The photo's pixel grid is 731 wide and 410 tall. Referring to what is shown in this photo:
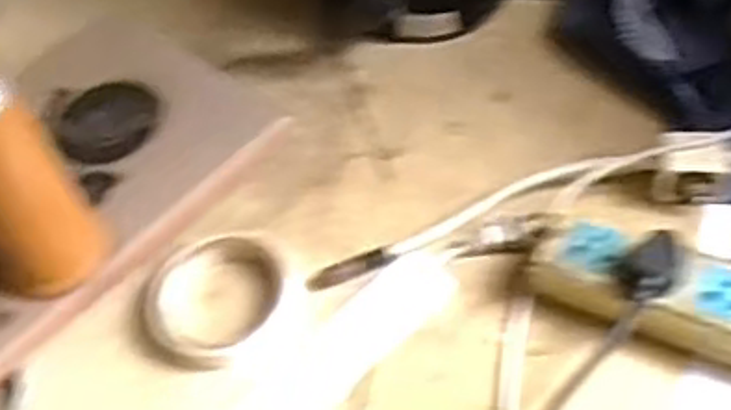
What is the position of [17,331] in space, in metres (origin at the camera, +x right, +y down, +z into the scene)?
(-0.208, 0.075, 0.675)

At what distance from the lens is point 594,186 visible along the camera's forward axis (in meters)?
0.683

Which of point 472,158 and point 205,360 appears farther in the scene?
point 472,158

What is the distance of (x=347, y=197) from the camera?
73.6 cm

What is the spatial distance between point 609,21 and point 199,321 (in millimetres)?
347

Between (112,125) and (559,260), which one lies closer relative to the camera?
(559,260)

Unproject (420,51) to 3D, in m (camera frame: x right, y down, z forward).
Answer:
(0.041, -0.116, 0.799)

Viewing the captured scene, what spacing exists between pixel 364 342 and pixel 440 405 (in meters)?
0.063

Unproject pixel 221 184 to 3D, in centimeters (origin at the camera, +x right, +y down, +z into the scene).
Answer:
(-9.4, -1.4, 71.5)

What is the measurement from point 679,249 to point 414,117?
22.5cm

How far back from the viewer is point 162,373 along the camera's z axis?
66.4 centimetres

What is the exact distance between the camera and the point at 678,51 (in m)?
0.728

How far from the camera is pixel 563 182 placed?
0.678 m

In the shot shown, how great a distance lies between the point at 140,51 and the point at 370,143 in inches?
7.05

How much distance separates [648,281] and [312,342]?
207 mm

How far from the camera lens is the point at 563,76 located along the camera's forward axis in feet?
2.493

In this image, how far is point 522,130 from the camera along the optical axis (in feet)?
2.437

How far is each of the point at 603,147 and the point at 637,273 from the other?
0.430 feet

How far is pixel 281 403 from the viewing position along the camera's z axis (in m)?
0.643

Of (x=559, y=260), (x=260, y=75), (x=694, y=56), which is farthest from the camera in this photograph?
(x=260, y=75)

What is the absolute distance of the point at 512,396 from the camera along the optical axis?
0.626m

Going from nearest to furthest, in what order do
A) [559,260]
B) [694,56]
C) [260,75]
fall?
[559,260] < [694,56] < [260,75]
